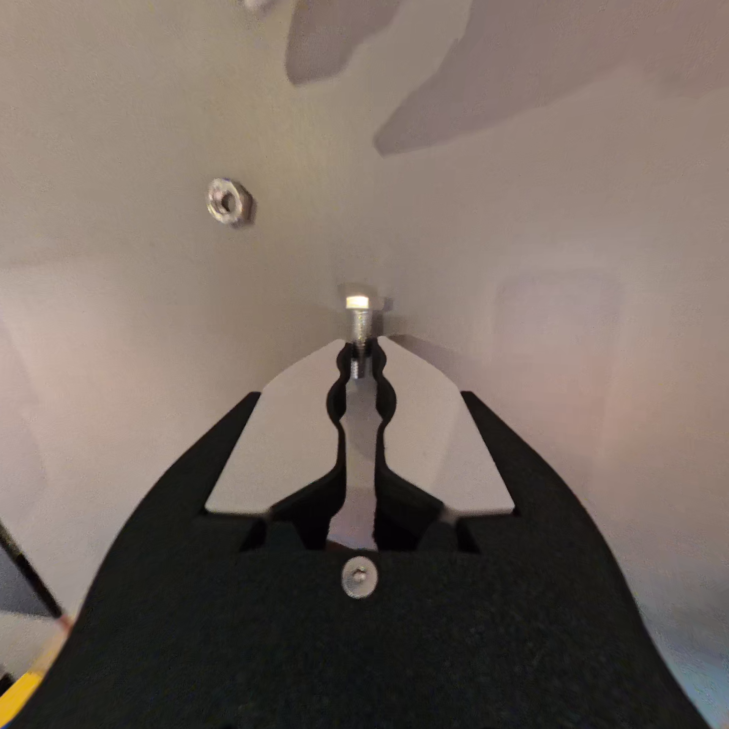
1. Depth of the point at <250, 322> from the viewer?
Close to 159 millimetres.
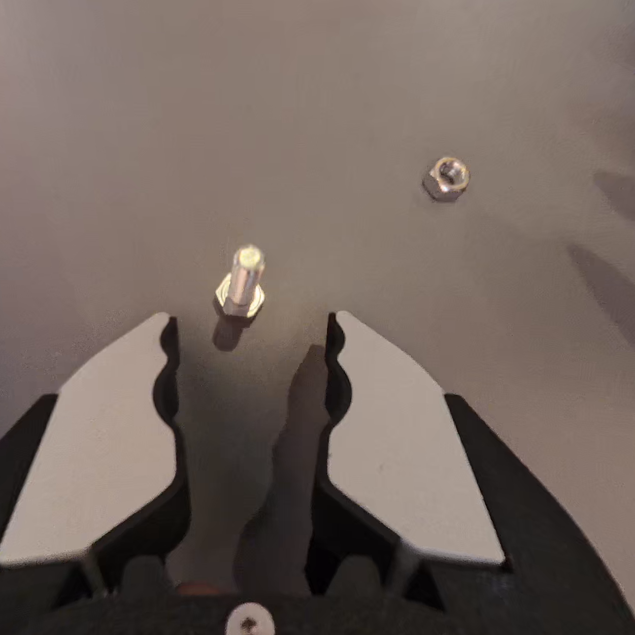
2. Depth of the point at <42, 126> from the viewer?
Close to 155 millimetres.
